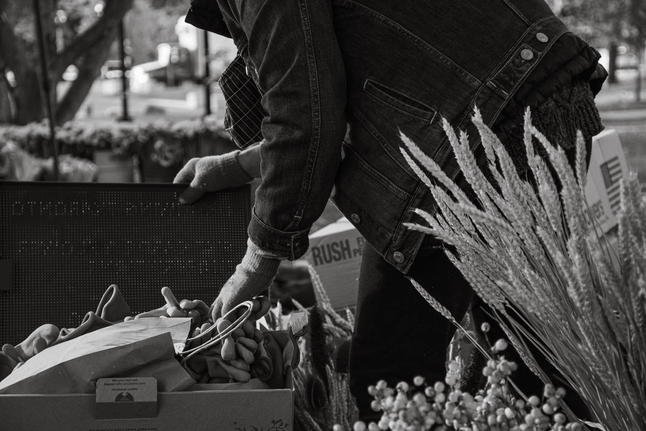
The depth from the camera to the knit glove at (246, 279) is 2.28 meters.
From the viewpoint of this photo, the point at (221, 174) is 2.60 meters away.
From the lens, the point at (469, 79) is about 2.19 meters away.
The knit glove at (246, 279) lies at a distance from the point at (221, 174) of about 0.39 meters.
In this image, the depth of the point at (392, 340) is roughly 2.31 meters.
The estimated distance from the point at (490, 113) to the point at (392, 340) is 0.50 meters.
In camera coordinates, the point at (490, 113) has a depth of 2.19 meters.
